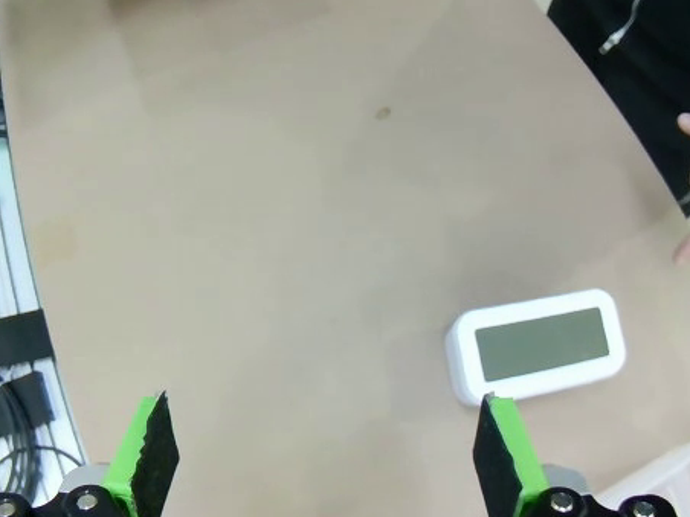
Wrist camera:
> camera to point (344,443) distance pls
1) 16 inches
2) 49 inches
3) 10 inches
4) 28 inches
1
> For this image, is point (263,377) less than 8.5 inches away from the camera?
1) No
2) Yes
1
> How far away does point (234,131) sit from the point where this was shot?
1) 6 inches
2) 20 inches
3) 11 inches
2
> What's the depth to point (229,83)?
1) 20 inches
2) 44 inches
1
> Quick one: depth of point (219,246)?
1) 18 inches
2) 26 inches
1
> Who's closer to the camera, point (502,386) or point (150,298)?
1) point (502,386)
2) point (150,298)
1
